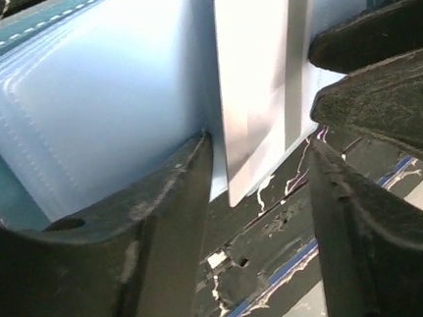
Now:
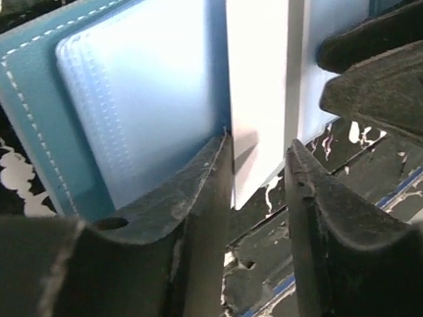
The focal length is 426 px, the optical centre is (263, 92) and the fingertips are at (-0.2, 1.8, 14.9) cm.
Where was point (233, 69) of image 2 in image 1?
[223, 69]
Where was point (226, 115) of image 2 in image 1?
[211, 117]
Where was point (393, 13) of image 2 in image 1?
[393, 6]
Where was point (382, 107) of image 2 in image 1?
[379, 119]
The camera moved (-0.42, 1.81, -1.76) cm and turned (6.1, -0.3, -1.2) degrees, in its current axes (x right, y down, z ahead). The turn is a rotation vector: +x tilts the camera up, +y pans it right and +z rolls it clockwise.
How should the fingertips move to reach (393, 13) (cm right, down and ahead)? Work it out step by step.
Same point in image 1: (393, 6)
Lens distortion: small
With the camera's turn undone = (393, 6) rotated by (-6.1, 0.3, 1.2) degrees = (395, 55)
Disparity in y = 55 - 13 = 42 px
Pixels from centre = 55 - 92 = -37 px
Depth = (focal length * move down - pixels from centre * move ahead) / disparity = (426 * 1.81 - (-37) * (-1.76)) / 42 = (771.06 - 65.12) / 42 = 705.94 / 42 = 16.8 cm
Right of the camera = (x - centre x) * depth / focal length = (393 - 263) * 16.8 / 426 = 5.1 cm
Down from the camera = (y - centre y) * depth / focal length = (13 - 92) * 16.8 / 426 = -3.1 cm
Offset = (right, down, depth) - fingertips = (5.1, -3.1, 16.8) - (-0.2, 1.8, 14.9) = (5.3, -4.9, 1.9) cm
If I closed now, would that point be between the fingertips? no
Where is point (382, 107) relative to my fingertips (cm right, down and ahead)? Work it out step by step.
Same point in image 1: (379, 119)
Lens distortion: small
With the camera's turn undone = (379, 119) rotated by (-6.1, 0.3, 1.2) degrees = (382, 168)
Disparity in y = 168 - 107 = 61 px
Pixels from centre = 168 - 92 = 76 px
Depth = (focal length * move down - pixels from centre * move ahead) / disparity = (426 * 1.81 - 76 * (-1.76)) / 61 = (771.06 - (-133.76)) / 61 = 904.82 / 61 = 14.8 cm
Right of the camera = (x - centre x) * depth / focal length = (382 - 263) * 14.8 / 426 = 4.1 cm
Down from the camera = (y - centre y) * depth / focal length = (107 - 92) * 14.8 / 426 = 0.5 cm
Offset = (right, down, depth) - fingertips = (4.1, 0.5, 14.8) - (-0.2, 1.8, 14.9) = (4.3, -1.3, -0.1) cm
If I closed now, would that point be between the fingertips? maybe
